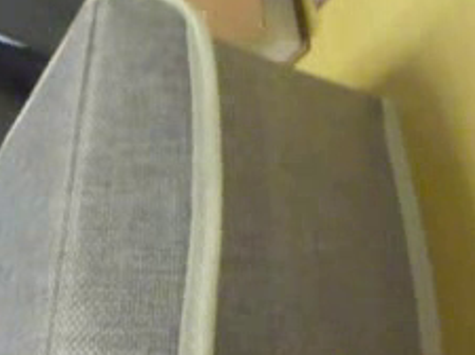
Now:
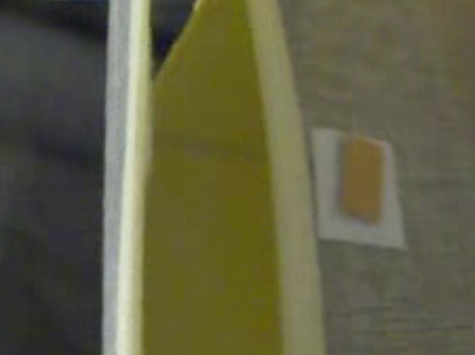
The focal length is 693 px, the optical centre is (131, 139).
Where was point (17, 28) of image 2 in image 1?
out of view
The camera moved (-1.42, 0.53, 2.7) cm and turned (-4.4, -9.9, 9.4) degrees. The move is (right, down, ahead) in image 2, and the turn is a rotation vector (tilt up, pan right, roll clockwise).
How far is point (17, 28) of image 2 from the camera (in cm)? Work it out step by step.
In image 1: out of view, so can't triangulate
Depth ≈ 108.5 cm
